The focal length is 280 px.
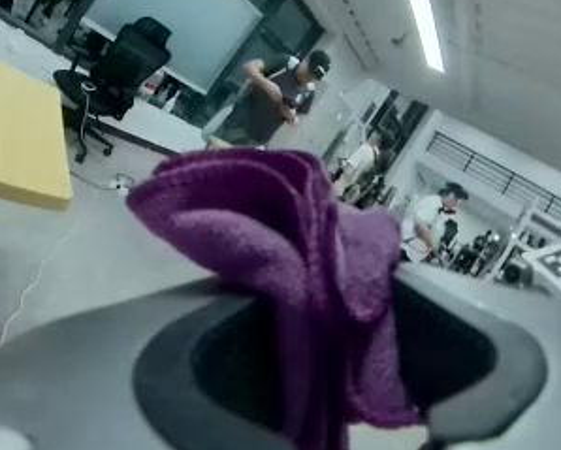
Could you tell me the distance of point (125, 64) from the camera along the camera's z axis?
181.4 centimetres

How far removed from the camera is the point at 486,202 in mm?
4118

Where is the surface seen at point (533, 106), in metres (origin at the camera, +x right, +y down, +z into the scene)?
(2.750, -1.099, 2.140)

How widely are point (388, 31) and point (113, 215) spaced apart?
342.4cm

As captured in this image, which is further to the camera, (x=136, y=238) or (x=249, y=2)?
(x=249, y=2)

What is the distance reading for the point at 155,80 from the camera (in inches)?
97.56

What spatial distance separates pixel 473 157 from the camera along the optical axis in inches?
164.91

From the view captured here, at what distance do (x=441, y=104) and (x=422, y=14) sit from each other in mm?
2281

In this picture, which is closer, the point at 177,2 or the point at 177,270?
the point at 177,270

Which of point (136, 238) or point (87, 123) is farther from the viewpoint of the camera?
point (87, 123)

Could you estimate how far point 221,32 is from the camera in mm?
2564

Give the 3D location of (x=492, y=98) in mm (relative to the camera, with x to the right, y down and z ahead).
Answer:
(2559, -1375, 2576)

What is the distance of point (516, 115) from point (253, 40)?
339.2 centimetres

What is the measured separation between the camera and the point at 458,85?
2.820 metres

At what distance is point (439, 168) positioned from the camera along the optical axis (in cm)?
427.1

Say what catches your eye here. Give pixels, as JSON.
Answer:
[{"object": "purple cloth", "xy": [288, 262]}]

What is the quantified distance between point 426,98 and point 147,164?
12.343ft

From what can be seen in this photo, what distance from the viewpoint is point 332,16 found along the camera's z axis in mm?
2753
